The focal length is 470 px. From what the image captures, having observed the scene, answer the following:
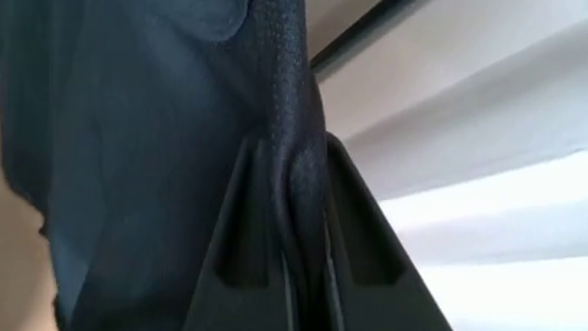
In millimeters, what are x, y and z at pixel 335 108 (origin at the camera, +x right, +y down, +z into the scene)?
(73, -103, 850)

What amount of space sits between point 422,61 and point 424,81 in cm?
3.6

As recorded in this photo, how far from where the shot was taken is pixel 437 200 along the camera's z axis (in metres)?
0.769

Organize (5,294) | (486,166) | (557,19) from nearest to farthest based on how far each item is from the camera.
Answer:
(557,19)
(486,166)
(5,294)

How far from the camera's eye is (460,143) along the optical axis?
0.688m

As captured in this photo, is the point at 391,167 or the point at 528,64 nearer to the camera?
the point at 528,64

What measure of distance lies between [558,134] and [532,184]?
0.083 meters

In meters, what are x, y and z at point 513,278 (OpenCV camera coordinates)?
(0.329, 0.170, 0.727)

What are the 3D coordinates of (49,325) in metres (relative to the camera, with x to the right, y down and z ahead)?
(-0.584, 0.385, 1.069)

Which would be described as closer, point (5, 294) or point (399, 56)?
point (399, 56)

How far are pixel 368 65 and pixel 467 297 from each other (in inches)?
17.30

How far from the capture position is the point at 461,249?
787mm

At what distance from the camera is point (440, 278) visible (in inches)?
33.71

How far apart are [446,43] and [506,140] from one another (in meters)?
0.149

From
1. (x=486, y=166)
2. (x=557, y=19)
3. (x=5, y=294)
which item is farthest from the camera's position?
(x=5, y=294)

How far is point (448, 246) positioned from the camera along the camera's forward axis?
2.638 ft

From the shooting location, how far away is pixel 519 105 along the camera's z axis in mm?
594

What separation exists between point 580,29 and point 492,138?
0.177 meters

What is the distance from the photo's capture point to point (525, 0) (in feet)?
1.743

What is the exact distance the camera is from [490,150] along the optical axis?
652mm

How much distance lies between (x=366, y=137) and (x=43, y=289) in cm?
84.7

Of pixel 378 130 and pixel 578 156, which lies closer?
pixel 578 156

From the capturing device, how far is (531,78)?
56.9 cm
